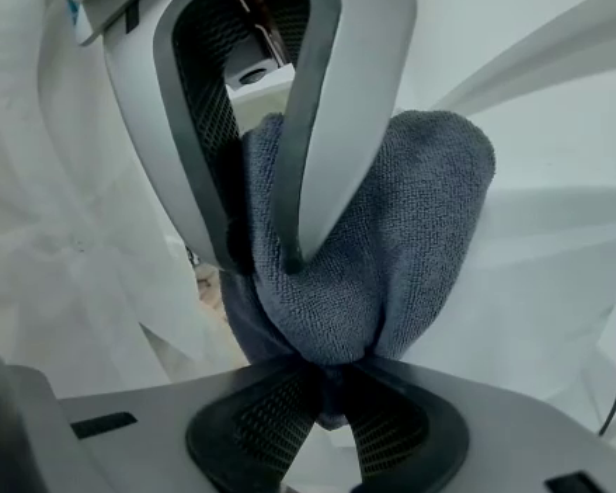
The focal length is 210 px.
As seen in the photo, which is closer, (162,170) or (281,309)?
(162,170)

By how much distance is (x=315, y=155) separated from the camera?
0.06 metres

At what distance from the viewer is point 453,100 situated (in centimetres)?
112.4

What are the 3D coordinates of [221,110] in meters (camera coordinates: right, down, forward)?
(-0.036, -0.055, 0.076)

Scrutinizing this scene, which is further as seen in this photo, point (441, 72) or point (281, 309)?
point (441, 72)

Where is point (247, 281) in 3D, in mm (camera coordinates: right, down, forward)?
(-30, 17, 102)

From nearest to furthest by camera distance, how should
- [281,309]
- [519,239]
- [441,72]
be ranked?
[281,309], [519,239], [441,72]

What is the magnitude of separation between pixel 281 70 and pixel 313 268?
276.7 centimetres

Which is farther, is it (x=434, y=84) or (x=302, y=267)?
(x=434, y=84)

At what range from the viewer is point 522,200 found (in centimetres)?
72.4

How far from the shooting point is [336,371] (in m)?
0.10

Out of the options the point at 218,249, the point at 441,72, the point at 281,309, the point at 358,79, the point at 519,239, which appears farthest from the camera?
the point at 441,72

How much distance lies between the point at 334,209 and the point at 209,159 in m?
0.04

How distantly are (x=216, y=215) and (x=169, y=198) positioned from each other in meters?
0.02

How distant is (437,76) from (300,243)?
6.241ft

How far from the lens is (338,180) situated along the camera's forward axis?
0.06 meters

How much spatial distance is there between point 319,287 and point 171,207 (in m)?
0.07

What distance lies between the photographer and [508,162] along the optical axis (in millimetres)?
789

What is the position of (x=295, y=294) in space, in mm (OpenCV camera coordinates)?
(-6, 21, 92)

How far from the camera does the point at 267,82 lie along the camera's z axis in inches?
82.55

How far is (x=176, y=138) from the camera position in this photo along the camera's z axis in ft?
0.21

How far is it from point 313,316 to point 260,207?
54 millimetres

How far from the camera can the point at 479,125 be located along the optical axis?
991mm
